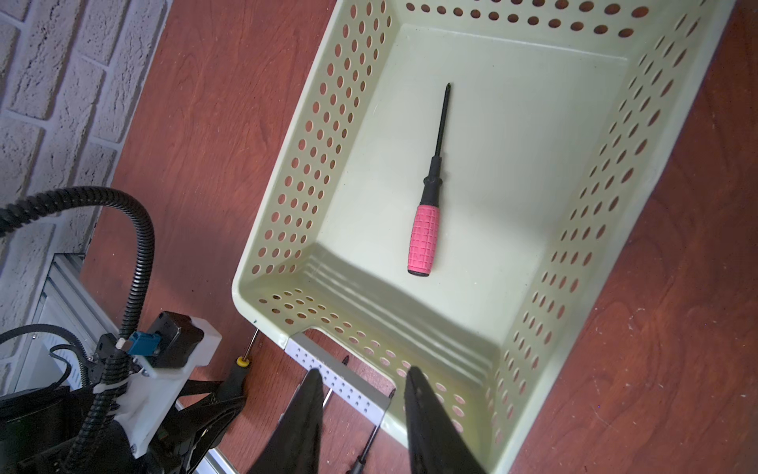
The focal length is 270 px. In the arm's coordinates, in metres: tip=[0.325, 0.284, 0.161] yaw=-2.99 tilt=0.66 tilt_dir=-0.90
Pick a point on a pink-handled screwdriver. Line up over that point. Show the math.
Pink-handled screwdriver: pixel (422, 251)
Spot straight below the gripper: (432, 314)
Offset right in the picture ≈ -0.005 m
Offset up in the picture ≈ 0.051 m
Picture right, in the arm's axes = (cos(yaw), sin(yaw)) = (cos(-2.99), sin(-2.99)) = (-0.989, -0.151)
Picture up, in the arm's axes = (-sin(yaw), cos(yaw)) = (0.151, -0.989)
Move = offset right * picture right + offset up * picture up = -0.005 * (-0.989, -0.151) + 0.051 * (0.151, -0.989) = (0.013, -0.050) m
Goal = tip + move = (0.325, 0.284) + (0.013, -0.050) = (0.338, 0.234) m
Length of the move = sqrt(0.013^2 + (-0.050)^2) = 0.052 m
Lined up already (within 0.02 m)? 0.052 >= 0.02, so no
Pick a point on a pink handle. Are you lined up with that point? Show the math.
Pink handle: pixel (427, 213)
Spot straight below the gripper: (432, 314)
Offset right in the picture ≈ -0.001 m
Offset up in the picture ≈ 0.081 m
Picture right, in the arm's axes = (cos(yaw), sin(yaw)) = (cos(-2.99), sin(-2.99)) = (-0.989, -0.151)
Picture up, in the arm's axes = (-sin(yaw), cos(yaw)) = (0.151, -0.989)
Move = offset right * picture right + offset up * picture up = -0.001 * (-0.989, -0.151) + 0.081 * (0.151, -0.989) = (0.013, -0.080) m
Goal = tip + move = (0.325, 0.284) + (0.013, -0.080) = (0.338, 0.204) m
Length of the move = sqrt(0.013^2 + (-0.080)^2) = 0.081 m
Lined up (within 0.02 m)? 0.081 >= 0.02, so no
